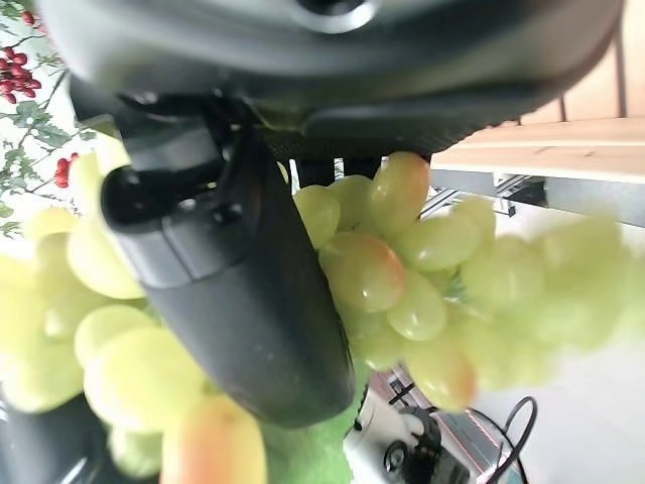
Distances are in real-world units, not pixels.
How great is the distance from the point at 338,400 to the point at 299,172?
0.080 m

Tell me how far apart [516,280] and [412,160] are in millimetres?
48

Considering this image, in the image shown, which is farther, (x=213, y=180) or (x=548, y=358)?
(x=548, y=358)

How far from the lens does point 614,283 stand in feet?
0.297

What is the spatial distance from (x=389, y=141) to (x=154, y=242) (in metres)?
0.062

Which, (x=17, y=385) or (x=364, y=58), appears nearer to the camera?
(x=364, y=58)

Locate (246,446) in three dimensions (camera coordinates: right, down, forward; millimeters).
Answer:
(-18, 46, 72)

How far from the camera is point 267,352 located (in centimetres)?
6.9

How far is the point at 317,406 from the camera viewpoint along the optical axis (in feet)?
0.284

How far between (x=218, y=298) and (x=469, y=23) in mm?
59

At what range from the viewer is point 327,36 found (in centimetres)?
4.1

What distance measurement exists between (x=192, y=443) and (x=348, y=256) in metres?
0.057

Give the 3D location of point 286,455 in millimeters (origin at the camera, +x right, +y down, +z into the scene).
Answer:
(-11, 63, 95)

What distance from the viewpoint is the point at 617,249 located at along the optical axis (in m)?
0.093

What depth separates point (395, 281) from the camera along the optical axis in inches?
3.47

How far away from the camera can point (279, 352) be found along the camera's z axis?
0.071m

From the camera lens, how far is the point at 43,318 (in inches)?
3.30

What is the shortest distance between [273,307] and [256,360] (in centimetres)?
1.5

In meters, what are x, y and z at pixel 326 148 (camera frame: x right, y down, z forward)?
(0.001, -0.029, 0.085)

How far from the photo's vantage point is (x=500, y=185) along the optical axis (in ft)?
1.856

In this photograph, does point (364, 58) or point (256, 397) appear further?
point (256, 397)
